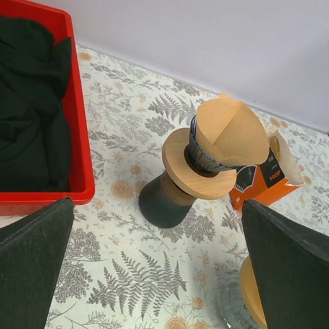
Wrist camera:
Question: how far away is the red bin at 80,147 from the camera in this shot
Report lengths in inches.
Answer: 17.1in

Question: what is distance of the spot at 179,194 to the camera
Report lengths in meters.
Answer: 0.434m

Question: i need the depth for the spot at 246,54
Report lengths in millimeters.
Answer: 761mm

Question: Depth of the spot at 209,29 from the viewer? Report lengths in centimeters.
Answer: 69.9cm

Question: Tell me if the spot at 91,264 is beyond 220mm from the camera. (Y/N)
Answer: Y

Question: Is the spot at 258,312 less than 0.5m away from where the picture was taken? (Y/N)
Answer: Y

